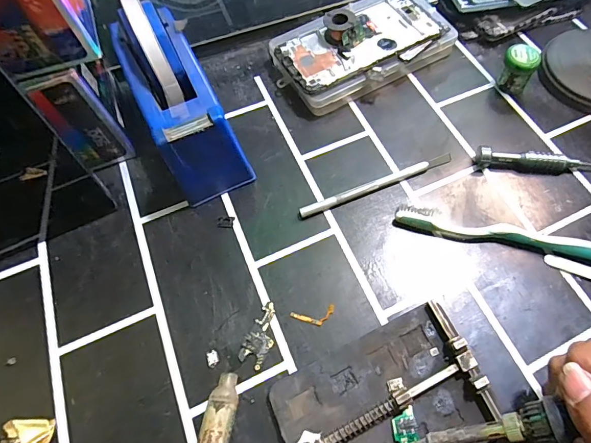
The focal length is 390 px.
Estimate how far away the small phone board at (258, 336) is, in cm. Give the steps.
Endpoints: (272, 302), (240, 362)
Real span ~ 4.7 cm
Span in pixels = sqrt((272 - 240)**2 + (362 - 302)**2) = 68 px
Depth = focal length * real span / span in pixels = 390 * 4.7 / 68 = 27.0 cm
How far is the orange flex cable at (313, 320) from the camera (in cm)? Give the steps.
Endpoints: (289, 316), (334, 306)
Real span ~ 3.3 cm
Span in pixels = sqrt((334 - 289)**2 + (316 - 306)**2) = 46 px
Depth = focal length * real span / span in pixels = 390 * 3.3 / 46 = 28.0 cm
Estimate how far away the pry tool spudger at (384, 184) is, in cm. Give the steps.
Endpoints: (299, 215), (451, 156)
Real span ~ 13.7 cm
Span in pixels = sqrt((451 - 299)**2 + (215 - 156)**2) = 163 px
Depth = focal length * real span / span in pixels = 390 * 13.7 / 163 = 32.8 cm
